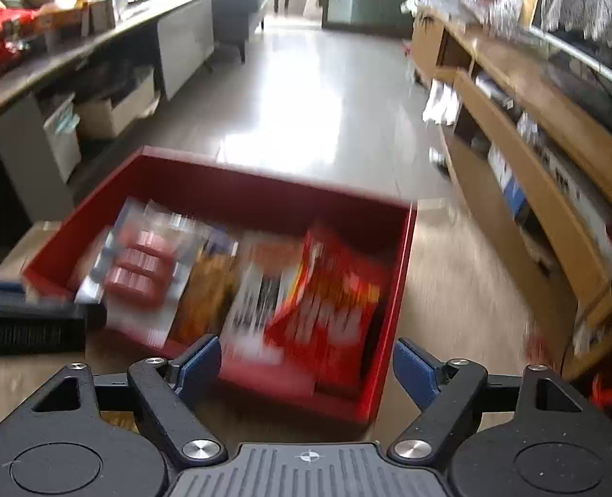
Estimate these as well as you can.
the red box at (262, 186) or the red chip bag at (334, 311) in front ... the red chip bag
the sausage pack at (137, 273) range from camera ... 0.216 m
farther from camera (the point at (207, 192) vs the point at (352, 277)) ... the point at (207, 192)
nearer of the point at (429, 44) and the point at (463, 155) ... the point at (463, 155)
